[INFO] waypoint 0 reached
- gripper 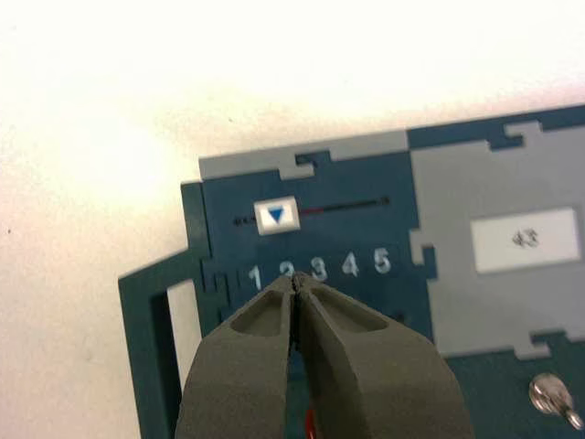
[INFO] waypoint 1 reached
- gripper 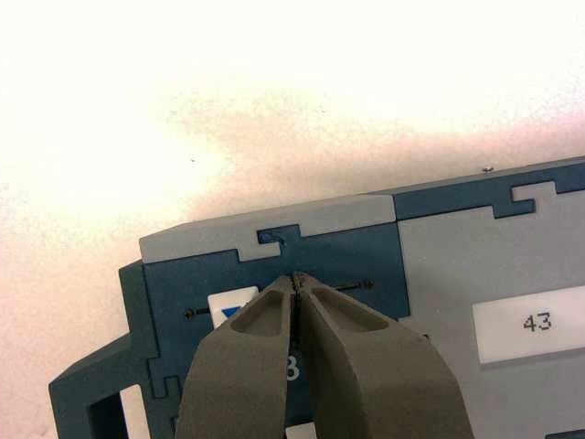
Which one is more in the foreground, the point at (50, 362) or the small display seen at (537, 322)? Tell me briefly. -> The closer one is the small display seen at (537, 322).
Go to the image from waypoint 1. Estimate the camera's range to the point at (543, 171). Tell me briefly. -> The camera is 155 mm from the point at (543, 171).
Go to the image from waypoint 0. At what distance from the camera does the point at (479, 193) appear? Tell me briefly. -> 189 mm.
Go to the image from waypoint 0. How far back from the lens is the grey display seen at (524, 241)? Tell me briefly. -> Roughly 190 mm.
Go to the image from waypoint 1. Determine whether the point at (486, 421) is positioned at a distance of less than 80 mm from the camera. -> no
